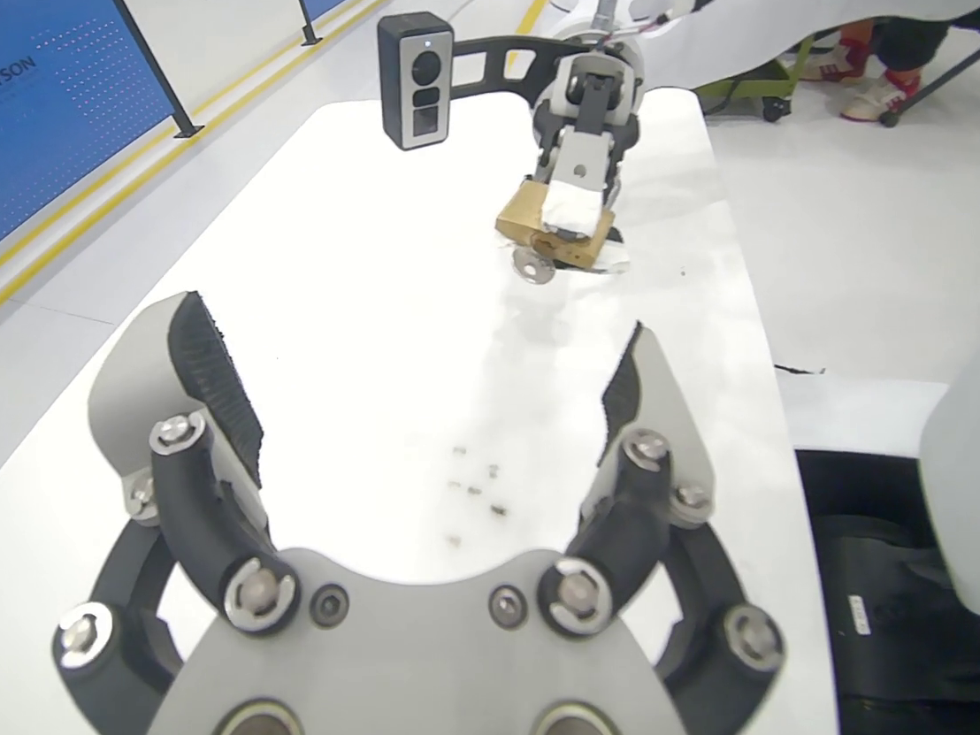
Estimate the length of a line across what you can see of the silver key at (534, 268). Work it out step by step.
True span ~ 2.0 cm
Opposite edges: (513, 254), (550, 279)
Apparent span = sqrt((550 - 513)**2 + (279 - 254)**2) = 45 px
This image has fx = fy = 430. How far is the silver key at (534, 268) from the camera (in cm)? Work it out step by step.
Depth = focal length * true span / apparent span = 430 * 2.0 / 45 = 19.1 cm
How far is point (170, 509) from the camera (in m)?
0.07
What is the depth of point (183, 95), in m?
2.22
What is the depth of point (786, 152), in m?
1.44
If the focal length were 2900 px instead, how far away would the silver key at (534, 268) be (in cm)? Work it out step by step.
Depth = focal length * true span / apparent span = 2900 * 2.0 / 45 = 128.9 cm
